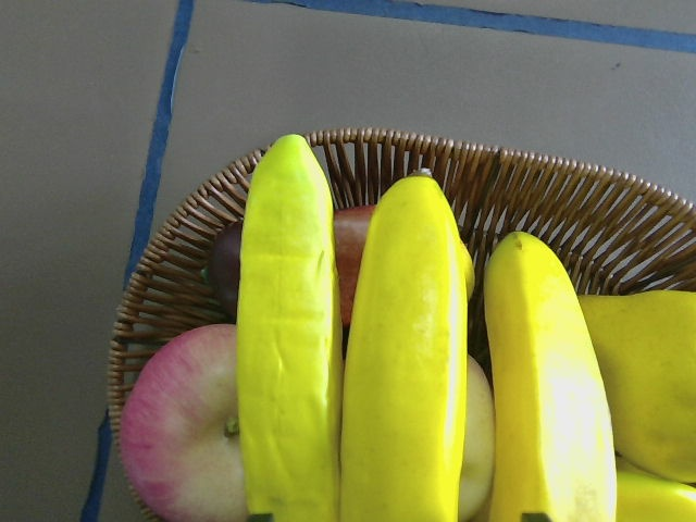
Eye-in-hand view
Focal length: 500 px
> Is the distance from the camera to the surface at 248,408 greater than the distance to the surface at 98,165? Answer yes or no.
No.
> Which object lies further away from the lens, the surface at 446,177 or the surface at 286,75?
The surface at 286,75.
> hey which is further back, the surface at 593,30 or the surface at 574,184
The surface at 593,30.
